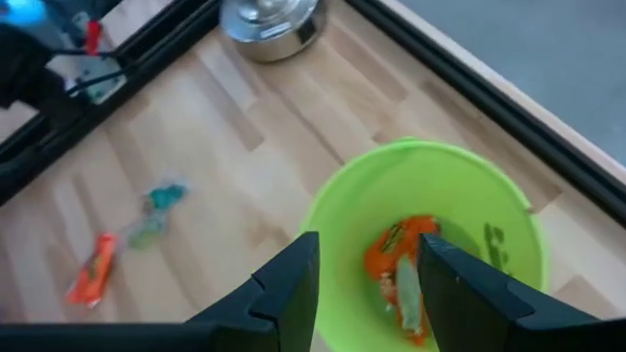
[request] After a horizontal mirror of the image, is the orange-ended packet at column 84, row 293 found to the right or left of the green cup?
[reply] right
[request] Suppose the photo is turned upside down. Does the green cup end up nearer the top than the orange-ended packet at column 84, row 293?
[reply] no
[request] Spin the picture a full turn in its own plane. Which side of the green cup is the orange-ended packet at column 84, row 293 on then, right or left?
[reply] left
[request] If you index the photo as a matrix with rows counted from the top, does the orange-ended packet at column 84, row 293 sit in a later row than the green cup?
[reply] yes
